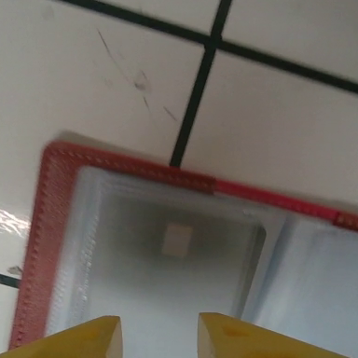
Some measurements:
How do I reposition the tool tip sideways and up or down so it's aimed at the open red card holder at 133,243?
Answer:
Left by 0.8 cm and up by 0.4 cm
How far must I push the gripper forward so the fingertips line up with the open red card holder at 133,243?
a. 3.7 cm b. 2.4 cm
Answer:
a
